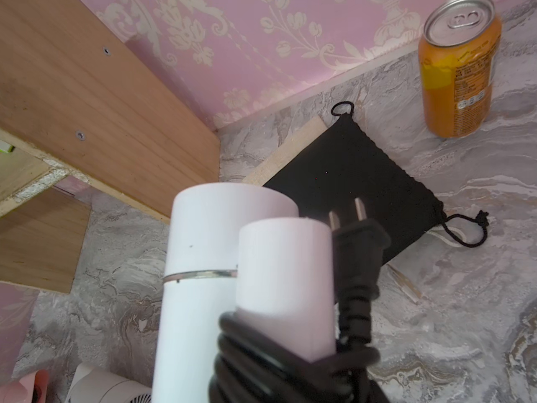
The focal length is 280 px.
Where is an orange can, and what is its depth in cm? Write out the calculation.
Position in the image: (460, 38)
Edge pixels: (418, 59), (493, 70)
Size in pixels = sqrt((493 - 418)^2 + (70 - 59)^2) = 76 px
Physical size: about 6.4 cm
Distance = focal length * physical size / size in pixels = 280 * 6.4 / 76 = 23.6 cm
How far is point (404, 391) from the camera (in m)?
0.27
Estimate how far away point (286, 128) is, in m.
0.46
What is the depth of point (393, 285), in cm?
30.3
